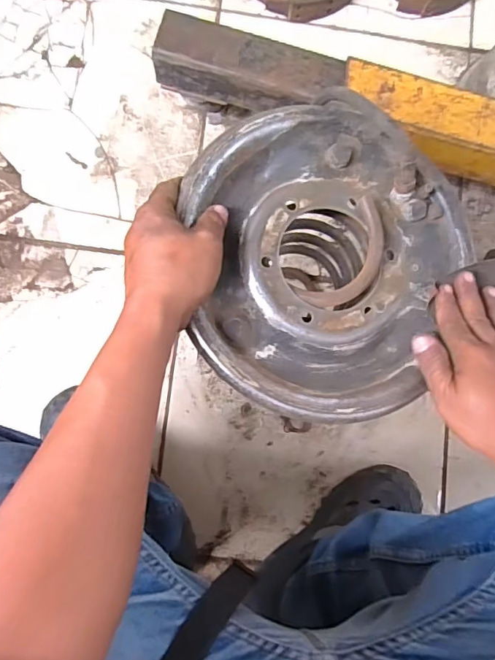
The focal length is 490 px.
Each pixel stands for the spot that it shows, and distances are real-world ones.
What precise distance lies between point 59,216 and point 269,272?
43.2cm

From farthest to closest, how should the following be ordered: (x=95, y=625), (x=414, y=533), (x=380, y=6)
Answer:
(x=380, y=6) → (x=414, y=533) → (x=95, y=625)

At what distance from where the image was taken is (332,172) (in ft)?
1.435

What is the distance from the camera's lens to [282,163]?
17.54 inches

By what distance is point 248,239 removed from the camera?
1.359ft

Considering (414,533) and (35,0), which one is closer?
(414,533)

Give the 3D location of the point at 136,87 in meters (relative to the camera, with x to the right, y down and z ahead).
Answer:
(-0.165, -0.362, 0.738)

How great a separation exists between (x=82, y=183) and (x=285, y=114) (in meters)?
0.397

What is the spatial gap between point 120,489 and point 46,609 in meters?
0.066

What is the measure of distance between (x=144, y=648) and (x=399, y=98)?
0.601 metres

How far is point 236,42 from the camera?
1.893ft

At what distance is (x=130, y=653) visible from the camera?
1.010ft

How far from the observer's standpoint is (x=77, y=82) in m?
0.730

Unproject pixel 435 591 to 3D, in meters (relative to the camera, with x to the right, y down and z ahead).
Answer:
(0.150, 0.208, 0.392)

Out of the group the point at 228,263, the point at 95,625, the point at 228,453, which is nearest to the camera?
the point at 95,625

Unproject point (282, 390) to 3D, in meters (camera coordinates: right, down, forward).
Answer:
(0.027, 0.048, 0.387)

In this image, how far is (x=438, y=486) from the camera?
0.701 metres

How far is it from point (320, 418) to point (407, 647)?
174 millimetres

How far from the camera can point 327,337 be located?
412mm

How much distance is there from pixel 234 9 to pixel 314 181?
19.62 inches

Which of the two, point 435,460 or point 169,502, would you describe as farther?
point 435,460

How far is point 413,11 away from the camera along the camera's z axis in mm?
764
